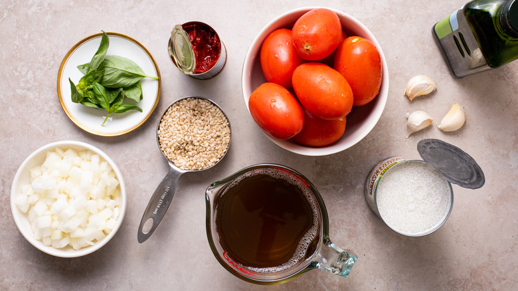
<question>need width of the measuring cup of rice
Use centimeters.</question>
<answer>7.8 cm</answer>
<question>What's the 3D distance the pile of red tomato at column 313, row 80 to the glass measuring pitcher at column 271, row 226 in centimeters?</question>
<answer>16.3 cm</answer>
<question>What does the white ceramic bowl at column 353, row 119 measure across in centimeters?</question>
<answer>15.5 cm</answer>
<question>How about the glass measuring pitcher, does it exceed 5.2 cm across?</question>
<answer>Yes</answer>
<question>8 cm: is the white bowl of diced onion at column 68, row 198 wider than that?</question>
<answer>Yes</answer>
